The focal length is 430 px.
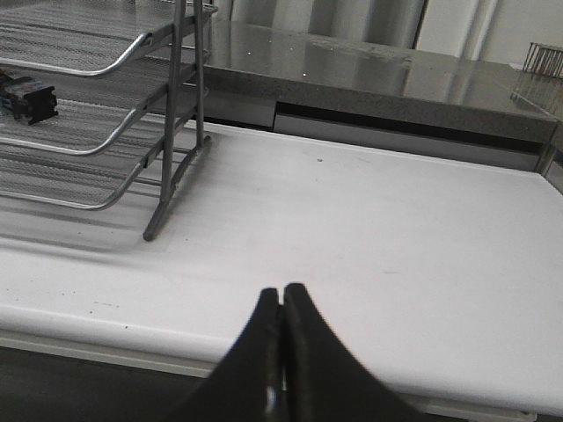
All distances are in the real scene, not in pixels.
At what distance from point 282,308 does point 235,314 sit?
0.27 meters

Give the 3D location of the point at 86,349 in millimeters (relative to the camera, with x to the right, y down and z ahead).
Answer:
(-147, 114, 335)

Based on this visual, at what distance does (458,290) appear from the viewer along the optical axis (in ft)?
1.40

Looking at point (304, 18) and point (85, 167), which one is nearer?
point (85, 167)

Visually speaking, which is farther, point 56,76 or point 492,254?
point 492,254

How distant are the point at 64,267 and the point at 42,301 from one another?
0.04 m

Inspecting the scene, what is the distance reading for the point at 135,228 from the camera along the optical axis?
44.1 cm

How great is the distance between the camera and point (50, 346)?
13.18 inches

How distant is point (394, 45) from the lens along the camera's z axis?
121.6 centimetres

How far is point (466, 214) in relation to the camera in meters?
0.57

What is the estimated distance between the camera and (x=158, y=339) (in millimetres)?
330

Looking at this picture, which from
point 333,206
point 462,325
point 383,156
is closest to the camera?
point 462,325

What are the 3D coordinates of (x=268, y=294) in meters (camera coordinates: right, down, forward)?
(-0.003, 0.024, 0.113)

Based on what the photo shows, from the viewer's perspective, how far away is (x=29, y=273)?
365 millimetres

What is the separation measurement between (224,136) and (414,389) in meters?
0.47

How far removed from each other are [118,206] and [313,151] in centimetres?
32.5

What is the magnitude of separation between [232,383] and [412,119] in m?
0.69

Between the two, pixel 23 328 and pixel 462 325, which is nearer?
pixel 23 328

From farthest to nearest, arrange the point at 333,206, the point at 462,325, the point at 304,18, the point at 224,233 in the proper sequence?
the point at 304,18 > the point at 333,206 > the point at 224,233 > the point at 462,325

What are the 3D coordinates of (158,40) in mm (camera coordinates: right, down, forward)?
(-107, -143, 388)

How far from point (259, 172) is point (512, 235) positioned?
0.33 metres

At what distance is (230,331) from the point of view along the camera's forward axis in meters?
0.34

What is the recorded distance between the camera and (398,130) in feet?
2.39
